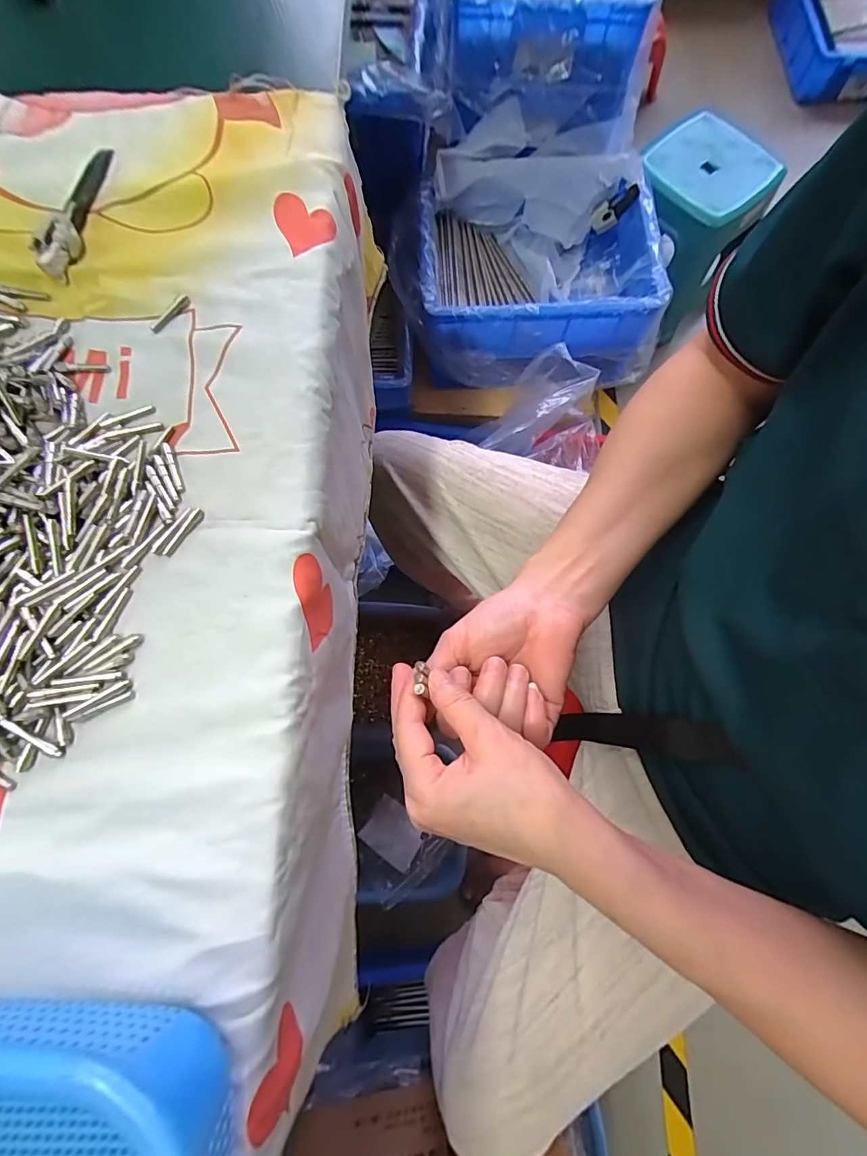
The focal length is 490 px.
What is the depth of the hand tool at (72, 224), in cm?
29.8
